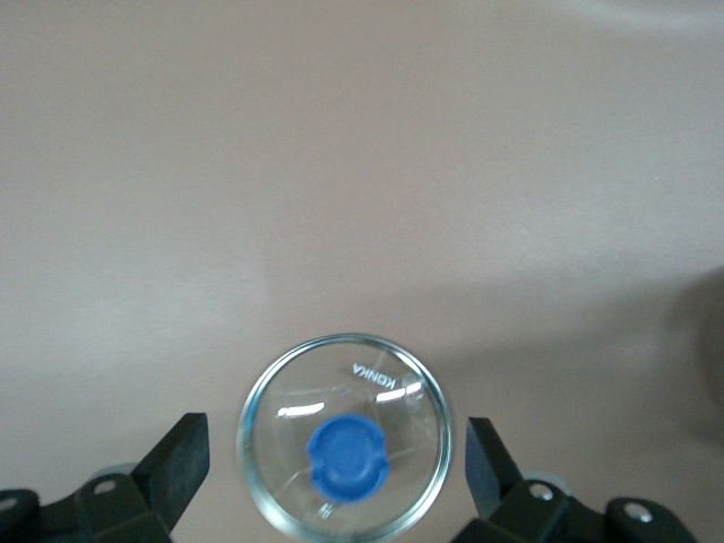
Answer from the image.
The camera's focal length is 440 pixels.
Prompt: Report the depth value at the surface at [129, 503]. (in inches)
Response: 3.8

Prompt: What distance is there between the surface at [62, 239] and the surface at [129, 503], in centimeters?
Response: 34.0

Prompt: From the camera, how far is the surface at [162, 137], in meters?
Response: 0.370

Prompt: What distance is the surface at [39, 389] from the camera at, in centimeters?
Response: 35.2

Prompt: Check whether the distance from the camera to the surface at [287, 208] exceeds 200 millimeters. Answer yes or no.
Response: Yes.

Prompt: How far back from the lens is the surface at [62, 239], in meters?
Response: 0.361

